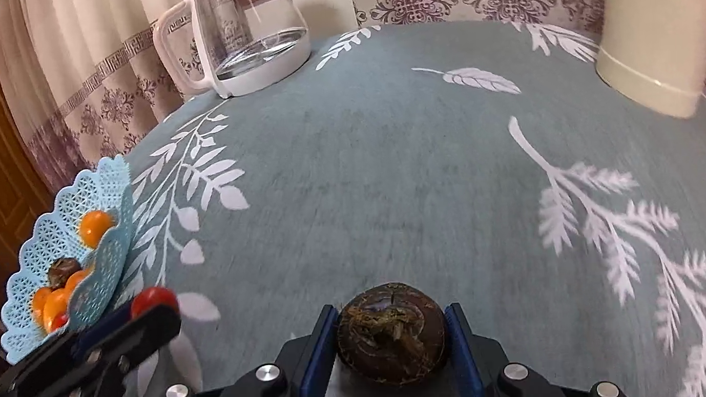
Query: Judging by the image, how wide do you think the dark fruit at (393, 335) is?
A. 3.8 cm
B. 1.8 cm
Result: A
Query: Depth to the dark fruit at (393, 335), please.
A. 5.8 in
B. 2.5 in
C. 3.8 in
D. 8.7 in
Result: C
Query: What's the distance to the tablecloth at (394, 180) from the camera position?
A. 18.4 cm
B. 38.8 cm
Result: A
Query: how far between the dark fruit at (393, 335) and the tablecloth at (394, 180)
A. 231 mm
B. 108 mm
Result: B
